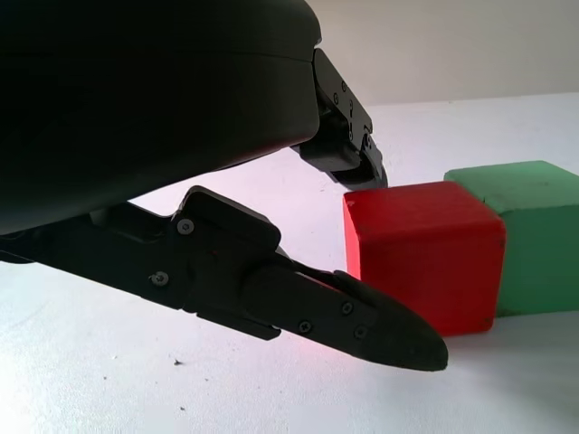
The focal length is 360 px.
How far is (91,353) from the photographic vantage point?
0.525 ft

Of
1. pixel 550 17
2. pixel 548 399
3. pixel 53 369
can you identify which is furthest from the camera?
pixel 550 17

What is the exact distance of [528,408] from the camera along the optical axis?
117 mm

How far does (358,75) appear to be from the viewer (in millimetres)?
519

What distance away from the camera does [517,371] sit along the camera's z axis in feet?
0.422

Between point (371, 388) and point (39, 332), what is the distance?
0.541ft

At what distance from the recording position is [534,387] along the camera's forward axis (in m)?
0.123

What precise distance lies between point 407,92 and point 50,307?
0.498 metres

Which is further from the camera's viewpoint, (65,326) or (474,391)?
(65,326)

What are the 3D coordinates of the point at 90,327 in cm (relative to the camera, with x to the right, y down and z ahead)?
(-9.9, 5.7, 17.7)

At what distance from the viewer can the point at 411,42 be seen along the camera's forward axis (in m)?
0.484

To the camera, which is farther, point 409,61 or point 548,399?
point 409,61

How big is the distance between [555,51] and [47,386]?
0.600 m

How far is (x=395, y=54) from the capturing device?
49.4 cm

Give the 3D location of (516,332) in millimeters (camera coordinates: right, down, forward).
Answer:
(93, 49, 144)

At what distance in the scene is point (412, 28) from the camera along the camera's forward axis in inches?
18.71

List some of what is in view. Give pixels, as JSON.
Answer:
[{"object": "red block", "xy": [426, 252]}, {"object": "green block", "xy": [535, 236]}]

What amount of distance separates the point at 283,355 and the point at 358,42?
0.470 meters
